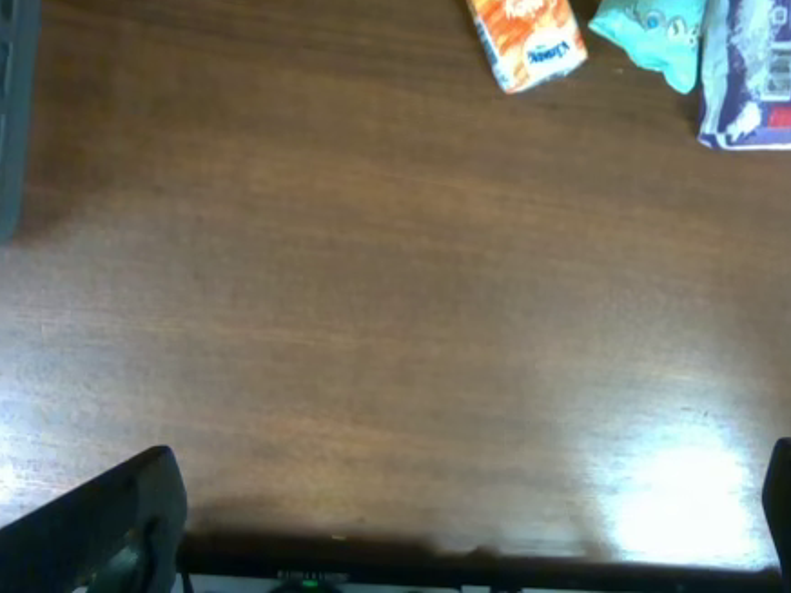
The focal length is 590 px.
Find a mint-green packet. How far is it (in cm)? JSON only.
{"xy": [648, 20], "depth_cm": 34.0}
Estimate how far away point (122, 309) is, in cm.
35.6
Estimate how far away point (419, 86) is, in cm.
36.7
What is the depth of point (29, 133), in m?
0.337
